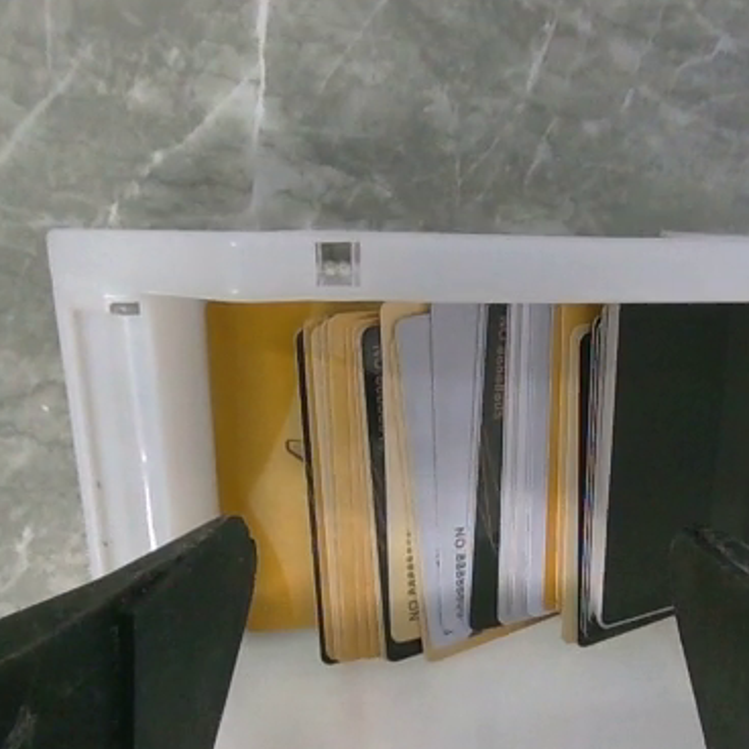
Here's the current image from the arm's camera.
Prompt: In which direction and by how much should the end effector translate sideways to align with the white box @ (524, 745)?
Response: 1.0 centimeters right

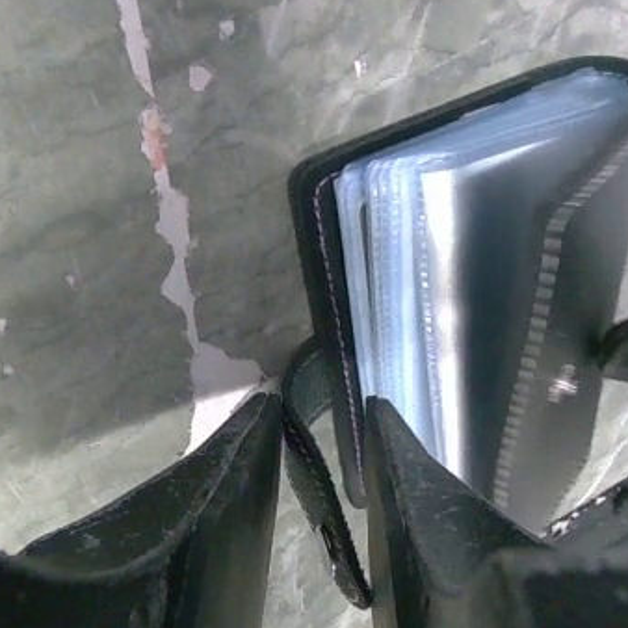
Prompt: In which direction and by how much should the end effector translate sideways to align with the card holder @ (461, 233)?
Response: 1.8 centimeters right

